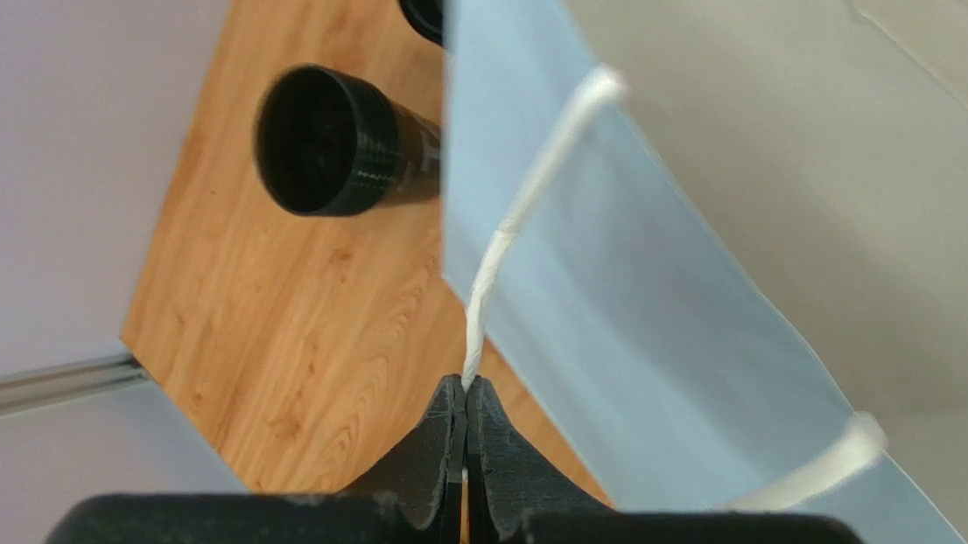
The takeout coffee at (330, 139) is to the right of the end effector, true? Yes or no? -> No
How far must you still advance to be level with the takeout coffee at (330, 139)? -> 0.256 m
